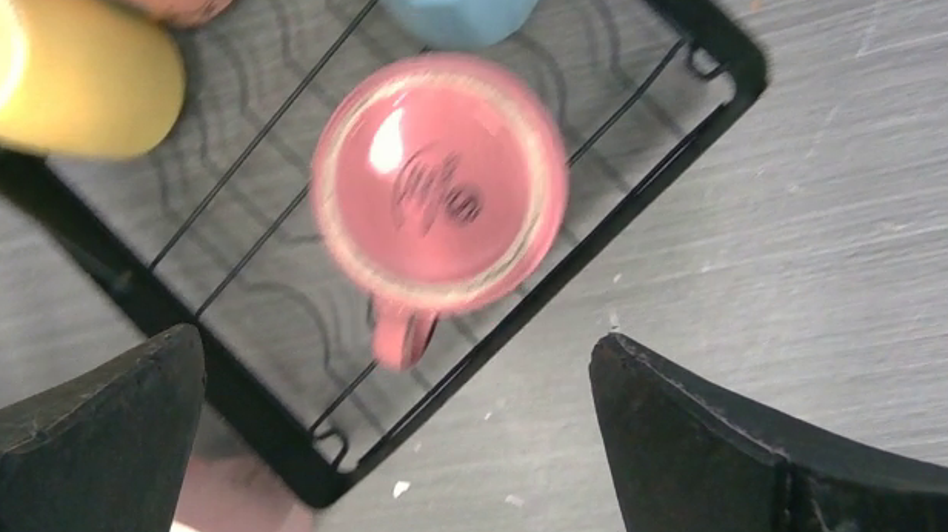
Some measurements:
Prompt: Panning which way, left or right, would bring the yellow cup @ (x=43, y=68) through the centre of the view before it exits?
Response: left

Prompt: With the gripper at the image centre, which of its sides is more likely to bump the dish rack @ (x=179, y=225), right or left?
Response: left

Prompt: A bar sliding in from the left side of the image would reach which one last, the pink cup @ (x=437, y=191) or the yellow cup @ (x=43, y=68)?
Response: the pink cup

